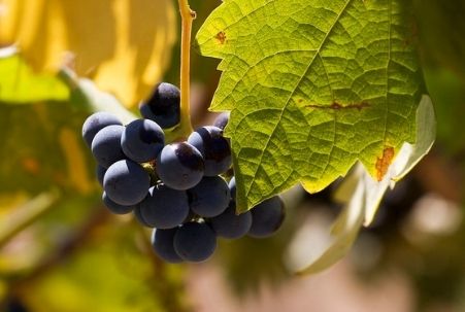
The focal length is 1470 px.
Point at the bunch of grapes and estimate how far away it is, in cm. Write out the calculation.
Position in the image: (173, 179)
Opposite edges: (95, 113), (260, 237)
Apparent size = √((260 - 95)² + (237 - 113)²) = 206 px
Actual size ≈ 6.1 cm
Distance = focal length × actual size / apparent size = 1470 × 6.1 / 206 = 43.5 cm
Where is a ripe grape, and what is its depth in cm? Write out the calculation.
Position in the image: (164, 207)
Opposite edges: (140, 211), (188, 203)
Apparent size = √((188 - 140)² + (211 - 203)²) = 49 px
Actual size ≈ 1.4 cm
Distance = focal length × actual size / apparent size = 1470 × 1.4 / 49 = 42.0 cm
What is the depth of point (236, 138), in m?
0.433
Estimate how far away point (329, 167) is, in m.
0.447
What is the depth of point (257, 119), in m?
0.436
